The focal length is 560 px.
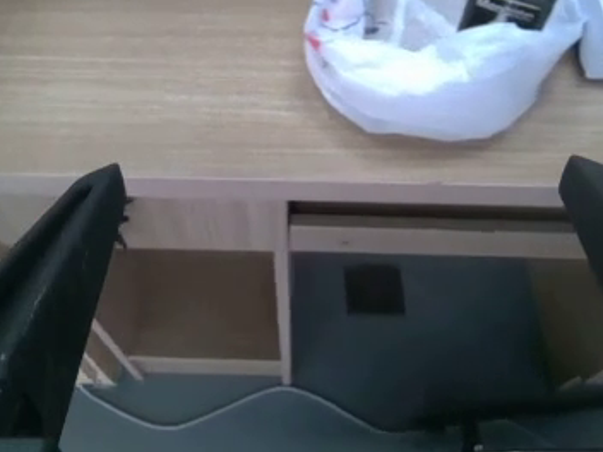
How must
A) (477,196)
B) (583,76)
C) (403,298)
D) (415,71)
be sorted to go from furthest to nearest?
(403,298) → (583,76) → (477,196) → (415,71)

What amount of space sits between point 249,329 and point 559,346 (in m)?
0.569

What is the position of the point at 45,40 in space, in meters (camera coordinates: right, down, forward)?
(-0.240, -0.174, 0.522)

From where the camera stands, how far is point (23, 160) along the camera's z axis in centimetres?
44.8

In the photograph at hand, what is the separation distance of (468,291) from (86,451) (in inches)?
31.40

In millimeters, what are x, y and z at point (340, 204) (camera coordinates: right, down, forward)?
(37, -19, 538)

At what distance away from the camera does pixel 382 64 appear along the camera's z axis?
424mm

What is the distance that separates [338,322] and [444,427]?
0.891 feet

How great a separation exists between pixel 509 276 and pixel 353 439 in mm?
478

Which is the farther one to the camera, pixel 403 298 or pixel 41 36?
pixel 403 298

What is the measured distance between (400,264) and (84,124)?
0.870 metres

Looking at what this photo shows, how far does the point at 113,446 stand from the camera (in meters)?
1.023

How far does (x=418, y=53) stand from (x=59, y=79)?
31.2 centimetres

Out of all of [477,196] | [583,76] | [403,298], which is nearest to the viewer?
[477,196]

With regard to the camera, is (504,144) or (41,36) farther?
(41,36)

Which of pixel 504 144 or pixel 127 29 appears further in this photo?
pixel 127 29

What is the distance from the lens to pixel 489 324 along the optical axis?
115.6 cm

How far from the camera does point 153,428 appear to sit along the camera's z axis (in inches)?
40.91

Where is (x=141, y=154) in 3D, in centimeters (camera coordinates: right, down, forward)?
(-12.9, -5.7, 45.4)

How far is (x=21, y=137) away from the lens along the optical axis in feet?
1.513

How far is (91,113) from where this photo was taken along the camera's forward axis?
0.475 metres

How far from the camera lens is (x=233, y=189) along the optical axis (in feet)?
1.485

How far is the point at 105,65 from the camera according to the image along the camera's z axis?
50.5cm
